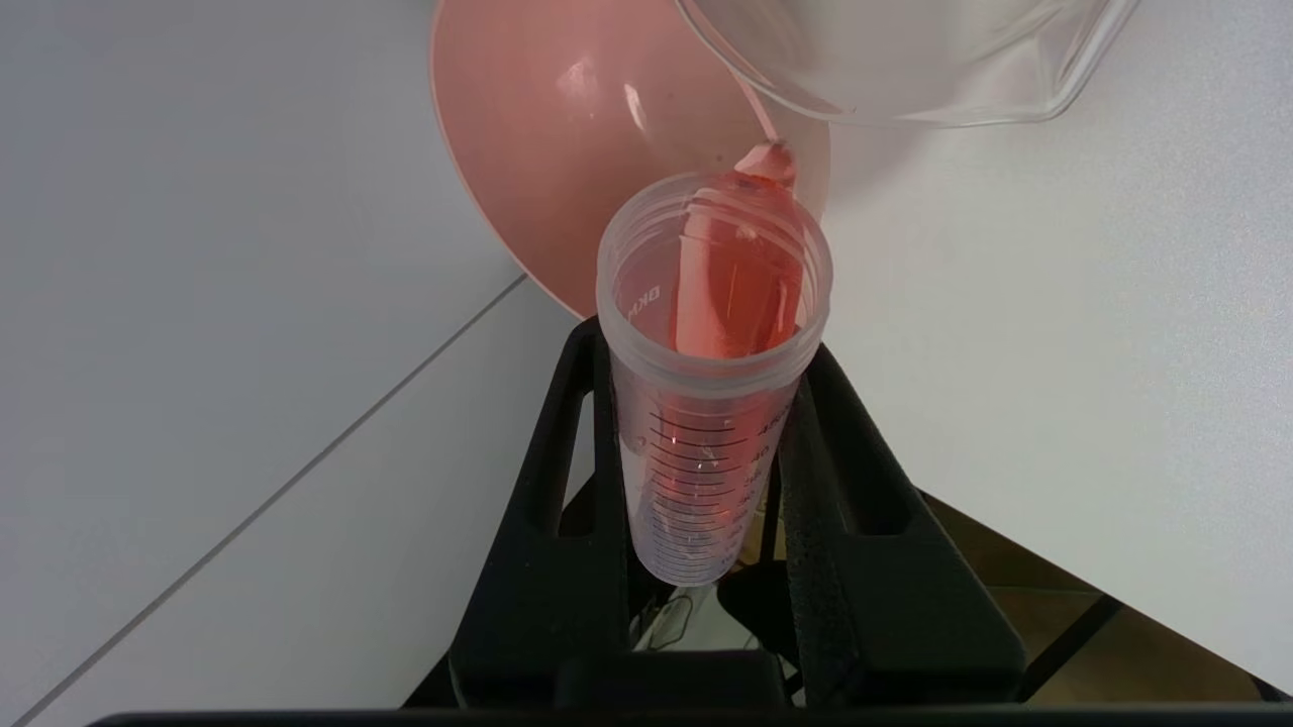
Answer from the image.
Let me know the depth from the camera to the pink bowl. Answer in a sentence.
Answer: Its depth is about 10.5 inches.
